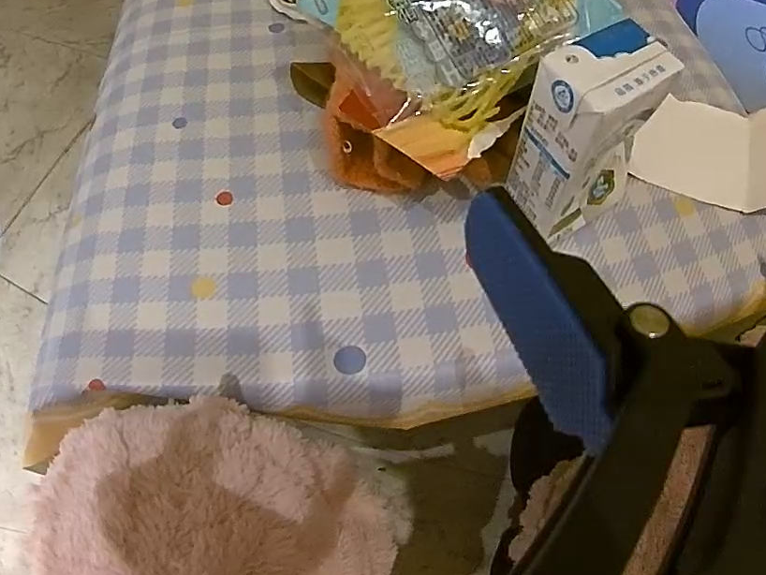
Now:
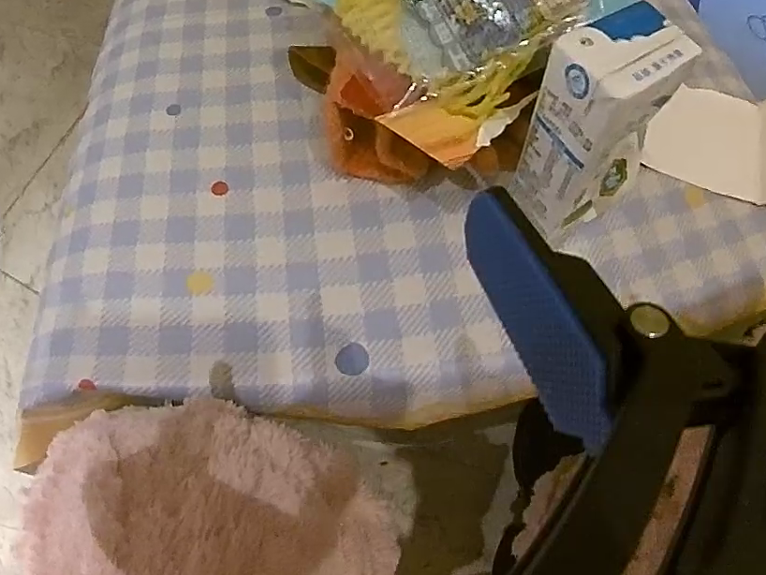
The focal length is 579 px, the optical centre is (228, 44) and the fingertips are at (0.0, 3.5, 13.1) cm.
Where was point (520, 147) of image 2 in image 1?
[510, 158]
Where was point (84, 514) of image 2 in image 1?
[94, 507]
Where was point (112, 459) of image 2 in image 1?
[122, 454]
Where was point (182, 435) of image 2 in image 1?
[186, 433]
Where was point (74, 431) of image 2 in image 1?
[84, 429]
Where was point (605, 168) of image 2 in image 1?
[592, 178]
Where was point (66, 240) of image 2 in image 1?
[74, 247]
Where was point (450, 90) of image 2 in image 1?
[444, 104]
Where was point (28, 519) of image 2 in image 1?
[38, 513]
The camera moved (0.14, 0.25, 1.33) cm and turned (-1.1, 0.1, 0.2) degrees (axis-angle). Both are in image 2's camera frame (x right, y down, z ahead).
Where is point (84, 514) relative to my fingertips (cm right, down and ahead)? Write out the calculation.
Match in image 1: (94, 507)
Lens distortion: too large to triangulate
Depth by eye ≈ 13.9 cm
Right of the camera ≈ -4.7 cm
Down from the camera ≈ 15.5 cm
From the fingertips = (right, down, depth) - fingertips = (-4.7, 15.5, 13.9) - (0.0, 3.5, 13.1) = (-4.7, 12.0, 0.8) cm
Would closing now pinch that exact spot? no
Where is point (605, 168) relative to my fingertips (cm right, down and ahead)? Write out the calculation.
Match in image 1: (592, 178)
Lens distortion: too large to triangulate
Depth by eye ≈ 22.5 cm
Right of the camera ≈ 17.7 cm
Down from the camera ≈ 5.8 cm
From the fingertips = (right, down, depth) - fingertips = (17.7, 5.8, 22.5) - (0.0, 3.5, 13.1) = (17.7, 2.3, 9.4) cm
Would closing now pinch that exact spot? no
